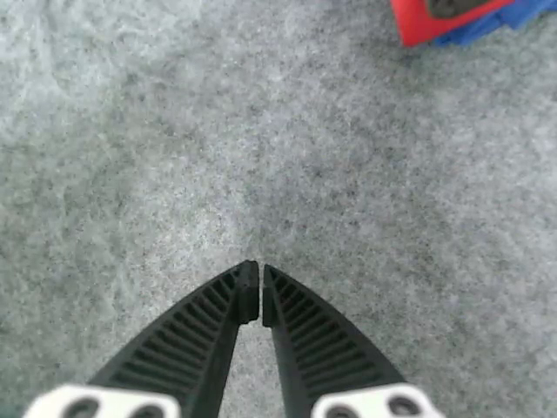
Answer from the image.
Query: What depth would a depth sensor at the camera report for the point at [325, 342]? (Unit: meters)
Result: 0.092 metres
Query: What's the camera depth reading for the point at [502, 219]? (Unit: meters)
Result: 0.114 metres
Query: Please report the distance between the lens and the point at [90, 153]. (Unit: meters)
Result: 0.150 metres
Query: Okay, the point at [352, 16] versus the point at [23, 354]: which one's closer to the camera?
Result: the point at [352, 16]
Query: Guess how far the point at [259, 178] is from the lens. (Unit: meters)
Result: 0.133 metres
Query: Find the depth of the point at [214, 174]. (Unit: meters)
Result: 0.137 metres
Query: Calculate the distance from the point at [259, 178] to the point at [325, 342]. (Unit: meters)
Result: 0.061 metres
